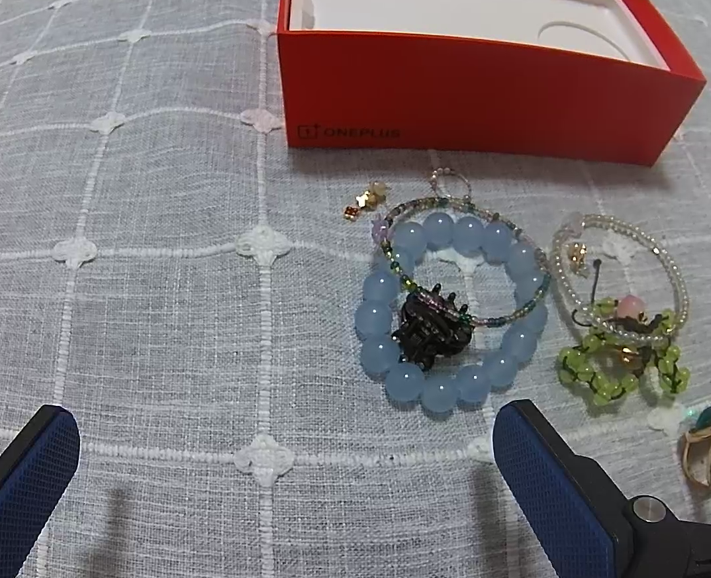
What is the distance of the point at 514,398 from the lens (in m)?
0.15

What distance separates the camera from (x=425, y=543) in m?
0.12

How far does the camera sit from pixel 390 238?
17.1 centimetres

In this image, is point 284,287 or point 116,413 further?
point 284,287

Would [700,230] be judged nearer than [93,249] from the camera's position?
No

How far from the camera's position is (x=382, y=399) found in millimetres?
145

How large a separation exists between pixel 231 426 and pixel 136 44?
0.675ft

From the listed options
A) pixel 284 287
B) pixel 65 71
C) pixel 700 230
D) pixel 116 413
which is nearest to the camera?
pixel 116 413

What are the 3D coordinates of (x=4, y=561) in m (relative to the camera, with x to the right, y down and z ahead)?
(-0.061, 0.052, 0.060)

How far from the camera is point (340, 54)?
0.15m

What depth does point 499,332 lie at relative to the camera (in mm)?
158

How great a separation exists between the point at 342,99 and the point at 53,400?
14.9cm

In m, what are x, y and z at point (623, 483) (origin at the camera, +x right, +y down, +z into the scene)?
(0.091, 0.065, 0.134)

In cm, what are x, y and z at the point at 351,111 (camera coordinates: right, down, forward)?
(0.0, -6.7, 17.6)

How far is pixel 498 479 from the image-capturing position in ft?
0.44

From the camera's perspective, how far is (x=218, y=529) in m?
0.12

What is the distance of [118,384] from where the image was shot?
0.458 feet

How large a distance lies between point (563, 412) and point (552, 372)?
14 millimetres

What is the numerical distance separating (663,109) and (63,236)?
0.837 ft

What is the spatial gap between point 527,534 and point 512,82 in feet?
0.50

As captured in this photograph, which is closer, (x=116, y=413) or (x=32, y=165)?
(x=116, y=413)

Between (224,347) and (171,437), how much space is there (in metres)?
0.03

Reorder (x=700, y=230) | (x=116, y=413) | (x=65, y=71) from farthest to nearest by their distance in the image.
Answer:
(x=65, y=71), (x=700, y=230), (x=116, y=413)
